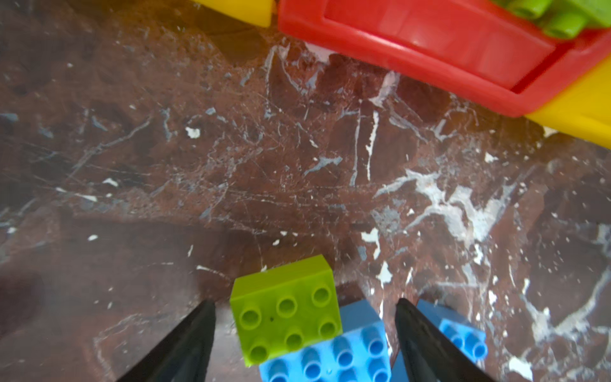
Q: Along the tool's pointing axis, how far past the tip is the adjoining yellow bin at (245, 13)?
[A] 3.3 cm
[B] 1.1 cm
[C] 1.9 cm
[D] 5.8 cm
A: A
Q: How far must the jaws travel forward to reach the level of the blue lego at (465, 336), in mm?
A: 10 mm.
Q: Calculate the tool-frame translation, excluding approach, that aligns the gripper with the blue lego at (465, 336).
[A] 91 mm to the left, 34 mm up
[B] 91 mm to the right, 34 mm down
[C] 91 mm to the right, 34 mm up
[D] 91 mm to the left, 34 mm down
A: B
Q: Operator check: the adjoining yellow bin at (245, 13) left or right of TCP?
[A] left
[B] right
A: A
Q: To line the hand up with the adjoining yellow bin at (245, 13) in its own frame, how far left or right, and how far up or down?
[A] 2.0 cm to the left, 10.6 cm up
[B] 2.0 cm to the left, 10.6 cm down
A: A
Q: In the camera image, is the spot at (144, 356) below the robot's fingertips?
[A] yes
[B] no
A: A
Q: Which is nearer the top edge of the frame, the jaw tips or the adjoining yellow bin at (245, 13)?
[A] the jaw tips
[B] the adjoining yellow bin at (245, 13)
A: B
